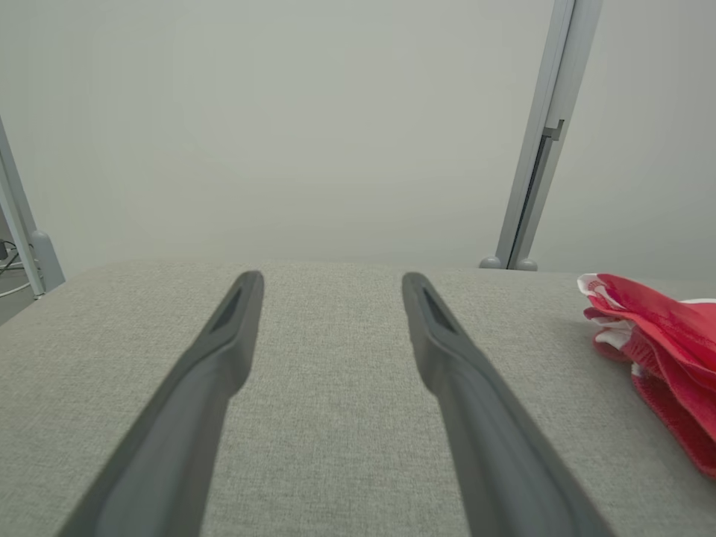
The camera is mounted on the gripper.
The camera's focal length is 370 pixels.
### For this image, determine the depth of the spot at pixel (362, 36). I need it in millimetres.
560 millimetres.

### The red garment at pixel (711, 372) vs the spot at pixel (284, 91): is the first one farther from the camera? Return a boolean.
False

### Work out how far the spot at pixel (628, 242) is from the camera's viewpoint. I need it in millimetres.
706 millimetres.

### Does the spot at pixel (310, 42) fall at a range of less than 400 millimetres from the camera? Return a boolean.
False

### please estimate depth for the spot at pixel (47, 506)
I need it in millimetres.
178 millimetres.

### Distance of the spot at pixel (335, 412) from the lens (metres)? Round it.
0.24 metres.

